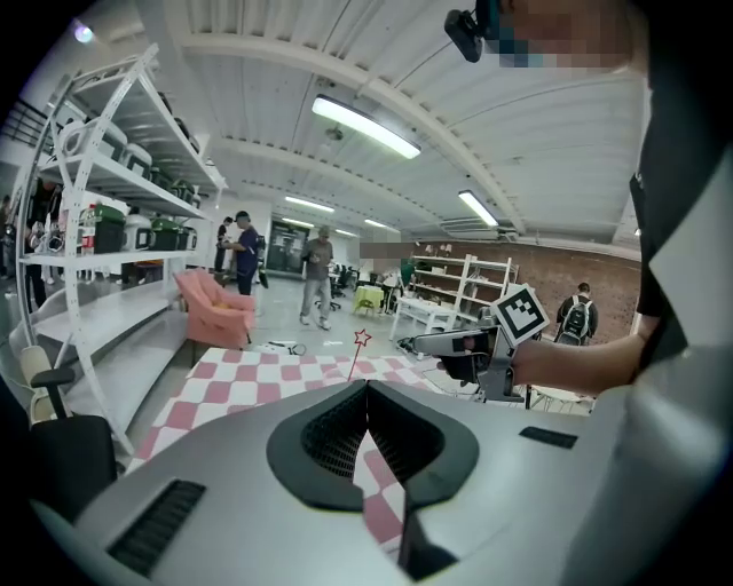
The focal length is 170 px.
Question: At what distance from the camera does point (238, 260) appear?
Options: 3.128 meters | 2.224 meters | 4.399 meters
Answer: 2.224 meters

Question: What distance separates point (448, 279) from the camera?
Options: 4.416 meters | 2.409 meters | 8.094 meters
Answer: 4.416 meters

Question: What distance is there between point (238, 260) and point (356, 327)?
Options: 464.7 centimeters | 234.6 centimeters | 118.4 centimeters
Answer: 234.6 centimeters

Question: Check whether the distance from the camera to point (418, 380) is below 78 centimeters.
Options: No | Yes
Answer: Yes

